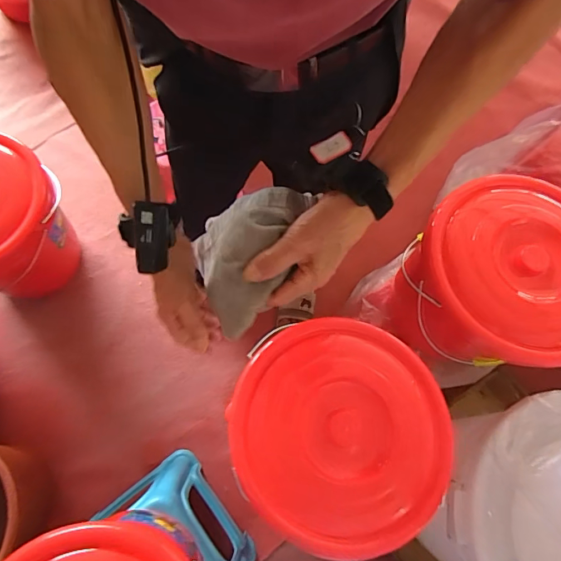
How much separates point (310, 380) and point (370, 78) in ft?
1.424

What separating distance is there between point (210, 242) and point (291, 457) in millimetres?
326

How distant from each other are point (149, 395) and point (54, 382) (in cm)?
26.5

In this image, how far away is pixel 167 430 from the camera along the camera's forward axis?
1.118 meters

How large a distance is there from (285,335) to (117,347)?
0.701 meters

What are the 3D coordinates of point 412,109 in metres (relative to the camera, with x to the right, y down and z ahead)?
(0.118, -0.156, 0.380)

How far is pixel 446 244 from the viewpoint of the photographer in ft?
2.441

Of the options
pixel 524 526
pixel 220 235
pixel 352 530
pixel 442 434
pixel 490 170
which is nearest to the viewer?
pixel 220 235

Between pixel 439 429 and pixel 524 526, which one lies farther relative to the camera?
pixel 524 526

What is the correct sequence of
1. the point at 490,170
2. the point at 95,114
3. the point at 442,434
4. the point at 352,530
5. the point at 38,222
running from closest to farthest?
the point at 95,114 → the point at 352,530 → the point at 442,434 → the point at 38,222 → the point at 490,170

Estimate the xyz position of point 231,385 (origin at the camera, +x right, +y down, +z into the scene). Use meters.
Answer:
(-0.146, 0.300, 1.174)

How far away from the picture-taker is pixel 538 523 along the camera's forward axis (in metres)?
0.712

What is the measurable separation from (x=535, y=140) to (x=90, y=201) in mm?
1350

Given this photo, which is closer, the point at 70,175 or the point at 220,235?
the point at 220,235

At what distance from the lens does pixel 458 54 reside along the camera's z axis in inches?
14.22

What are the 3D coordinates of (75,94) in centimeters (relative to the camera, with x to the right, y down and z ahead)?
(-18.6, -16.8, 35.3)

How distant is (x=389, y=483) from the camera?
0.586 meters

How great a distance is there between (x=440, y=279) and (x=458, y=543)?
0.443m

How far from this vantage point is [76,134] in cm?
139.4

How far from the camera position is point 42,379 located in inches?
44.02

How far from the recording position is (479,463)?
0.757 m

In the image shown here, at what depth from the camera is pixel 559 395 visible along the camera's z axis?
2.591 ft

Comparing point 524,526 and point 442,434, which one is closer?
point 442,434
